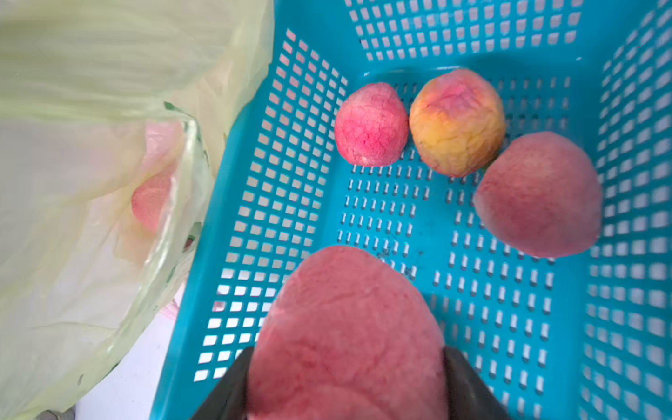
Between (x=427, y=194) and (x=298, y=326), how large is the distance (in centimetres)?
20.0

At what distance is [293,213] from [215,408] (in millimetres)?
197

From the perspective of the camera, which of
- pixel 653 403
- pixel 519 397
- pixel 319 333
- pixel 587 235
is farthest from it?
pixel 519 397

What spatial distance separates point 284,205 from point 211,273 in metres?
0.073

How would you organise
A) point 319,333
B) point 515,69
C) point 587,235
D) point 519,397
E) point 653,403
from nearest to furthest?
1. point 319,333
2. point 653,403
3. point 587,235
4. point 519,397
5. point 515,69

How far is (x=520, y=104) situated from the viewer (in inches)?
9.26

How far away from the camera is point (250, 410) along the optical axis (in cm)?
8.2

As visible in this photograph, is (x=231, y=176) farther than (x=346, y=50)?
No

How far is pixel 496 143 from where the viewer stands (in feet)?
0.663

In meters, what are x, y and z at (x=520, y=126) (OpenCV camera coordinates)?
(0.143, -0.061, 0.233)

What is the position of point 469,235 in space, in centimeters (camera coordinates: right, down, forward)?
(10.2, 1.8, 23.6)

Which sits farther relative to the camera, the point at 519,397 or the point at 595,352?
the point at 519,397

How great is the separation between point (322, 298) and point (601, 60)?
25.5 centimetres

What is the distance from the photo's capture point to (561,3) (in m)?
0.195

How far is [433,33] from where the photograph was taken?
0.246 metres

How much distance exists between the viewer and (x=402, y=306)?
8.8cm

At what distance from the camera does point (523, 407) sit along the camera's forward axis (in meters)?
0.202

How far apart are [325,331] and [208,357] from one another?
0.180 meters

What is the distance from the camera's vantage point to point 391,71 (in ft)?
0.964

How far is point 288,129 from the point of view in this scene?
25.6 cm

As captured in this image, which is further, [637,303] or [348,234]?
[348,234]

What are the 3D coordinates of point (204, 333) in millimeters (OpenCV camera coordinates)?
(-88, 77, 221)

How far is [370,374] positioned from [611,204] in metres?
0.182
